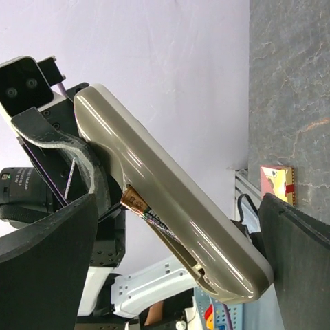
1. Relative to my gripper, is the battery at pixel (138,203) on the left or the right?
Left.
